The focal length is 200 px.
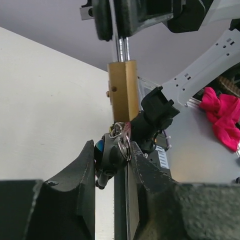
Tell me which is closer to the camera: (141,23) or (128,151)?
(141,23)

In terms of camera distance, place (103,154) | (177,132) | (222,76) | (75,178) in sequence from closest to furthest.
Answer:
1. (75,178)
2. (103,154)
3. (177,132)
4. (222,76)

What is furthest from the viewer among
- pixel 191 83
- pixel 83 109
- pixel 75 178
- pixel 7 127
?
pixel 83 109

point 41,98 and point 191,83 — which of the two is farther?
point 41,98

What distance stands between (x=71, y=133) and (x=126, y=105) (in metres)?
0.391

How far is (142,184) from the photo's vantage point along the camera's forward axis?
2.82 inches

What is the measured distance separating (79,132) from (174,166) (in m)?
0.284

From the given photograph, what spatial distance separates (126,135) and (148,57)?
0.674 meters

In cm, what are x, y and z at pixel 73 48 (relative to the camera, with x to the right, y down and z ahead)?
(-16.8, -25.7, 70.2)

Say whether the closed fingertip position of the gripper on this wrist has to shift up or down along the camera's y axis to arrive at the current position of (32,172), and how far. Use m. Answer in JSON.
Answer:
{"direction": "down", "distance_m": 0.079}

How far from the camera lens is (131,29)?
0.079 meters

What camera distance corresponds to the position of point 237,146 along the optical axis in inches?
30.95

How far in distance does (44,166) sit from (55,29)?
19.13 inches

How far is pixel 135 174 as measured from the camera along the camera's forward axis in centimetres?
8.7

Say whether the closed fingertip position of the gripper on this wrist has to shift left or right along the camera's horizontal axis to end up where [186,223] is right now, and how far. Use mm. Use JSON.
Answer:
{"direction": "right", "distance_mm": 17}

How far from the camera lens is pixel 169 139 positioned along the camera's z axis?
2.074 feet

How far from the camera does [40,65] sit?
0.562 meters

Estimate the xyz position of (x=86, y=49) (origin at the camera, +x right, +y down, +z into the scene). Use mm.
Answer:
(-122, -254, 709)

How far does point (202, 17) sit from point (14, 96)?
0.409 meters

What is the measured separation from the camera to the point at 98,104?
0.577m

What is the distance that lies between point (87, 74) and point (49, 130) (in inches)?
10.89

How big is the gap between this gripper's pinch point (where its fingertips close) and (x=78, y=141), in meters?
0.322

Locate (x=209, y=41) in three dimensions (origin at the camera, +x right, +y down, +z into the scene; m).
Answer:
(0.327, -0.285, 0.720)

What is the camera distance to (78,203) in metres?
0.067

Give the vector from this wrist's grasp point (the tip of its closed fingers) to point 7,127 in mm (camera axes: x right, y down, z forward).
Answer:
(-223, -4, 242)

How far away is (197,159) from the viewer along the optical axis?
63.2 cm
